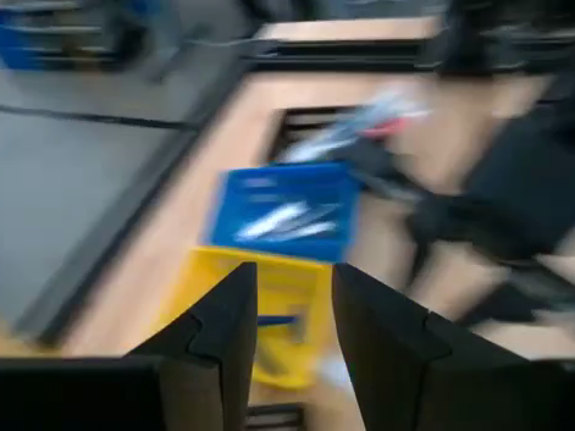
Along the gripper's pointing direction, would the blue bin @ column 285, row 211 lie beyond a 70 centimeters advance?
No.
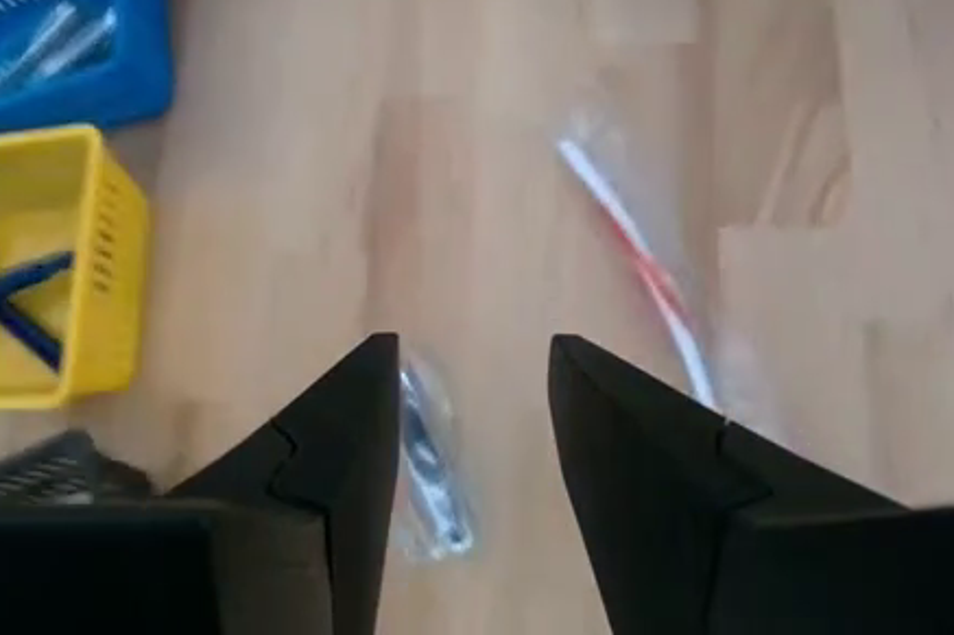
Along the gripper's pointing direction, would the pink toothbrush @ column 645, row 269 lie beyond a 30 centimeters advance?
No.
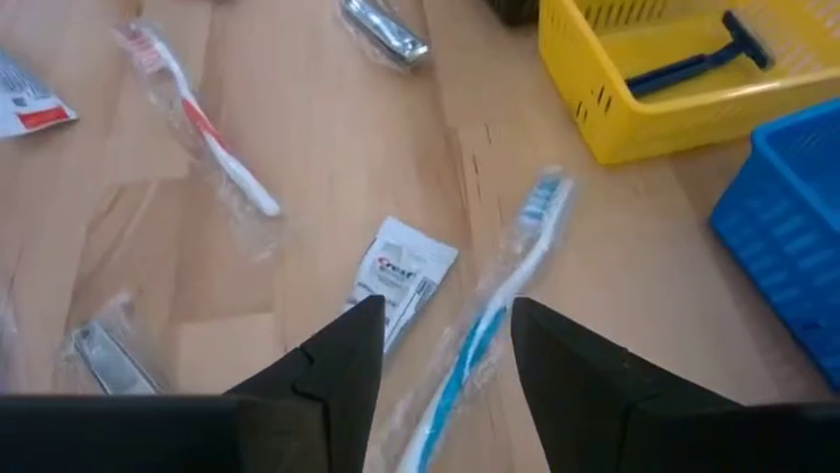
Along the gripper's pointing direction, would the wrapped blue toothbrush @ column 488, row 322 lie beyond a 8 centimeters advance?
No.
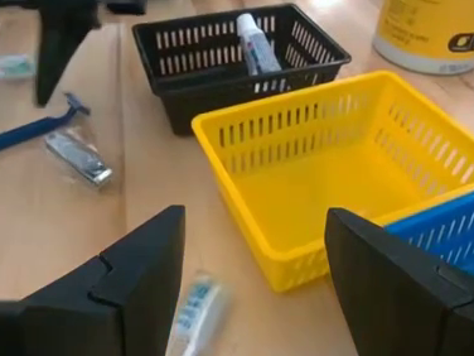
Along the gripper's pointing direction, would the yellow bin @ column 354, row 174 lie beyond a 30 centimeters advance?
No.
